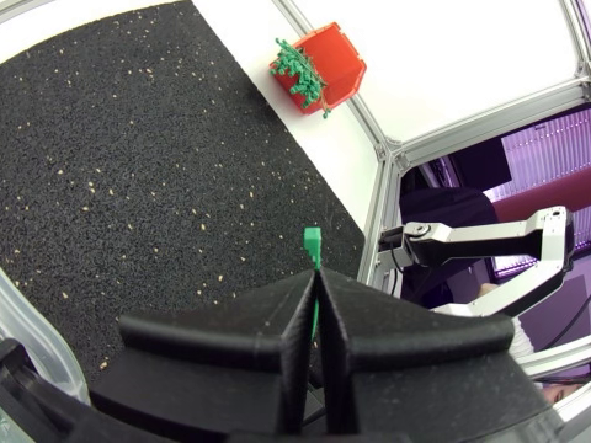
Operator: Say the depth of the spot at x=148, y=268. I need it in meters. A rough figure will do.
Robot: about 0.24 m
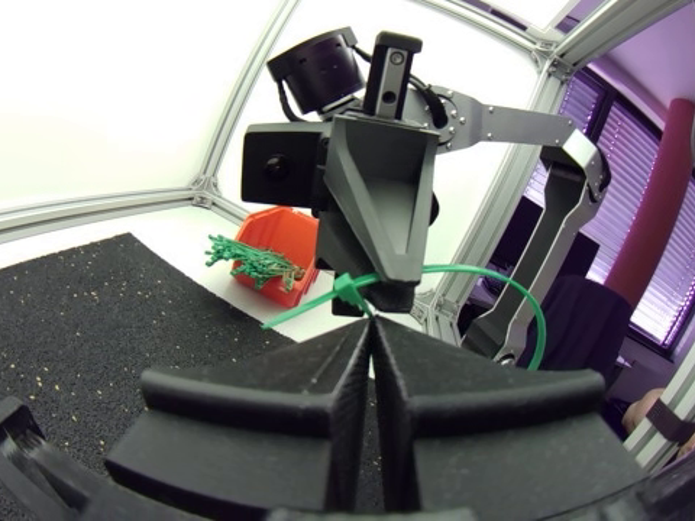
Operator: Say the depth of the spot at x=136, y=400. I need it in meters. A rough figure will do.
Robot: about 0.25 m
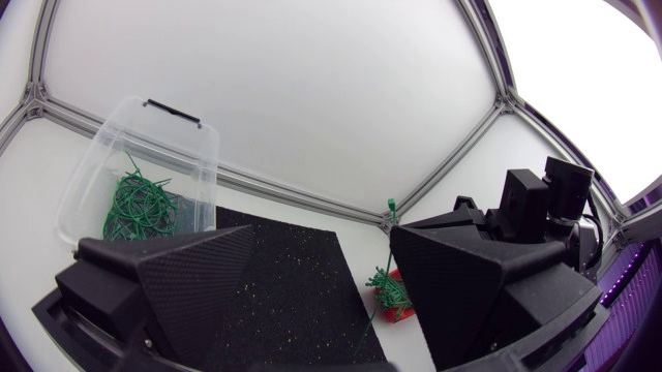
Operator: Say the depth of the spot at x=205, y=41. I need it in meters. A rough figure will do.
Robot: about 0.37 m
